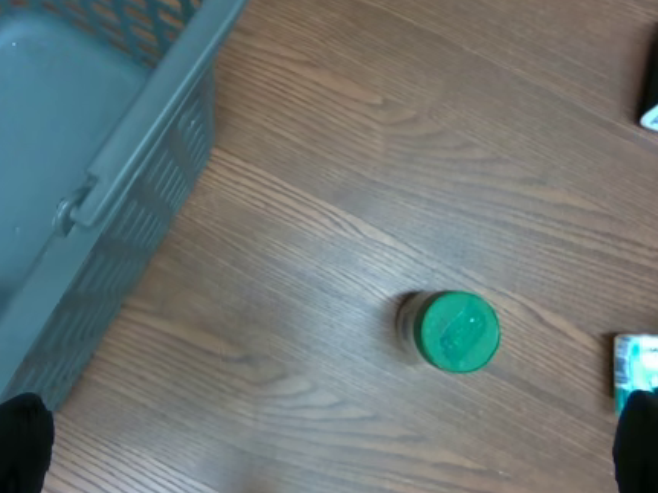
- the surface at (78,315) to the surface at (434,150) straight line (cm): 35.4
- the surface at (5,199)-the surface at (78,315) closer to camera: surface at (78,315)
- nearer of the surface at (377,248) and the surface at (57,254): surface at (57,254)
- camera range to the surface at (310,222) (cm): 47.9
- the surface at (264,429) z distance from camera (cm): 45.4
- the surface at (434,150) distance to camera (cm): 50.0
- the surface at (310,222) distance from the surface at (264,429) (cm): 19.8
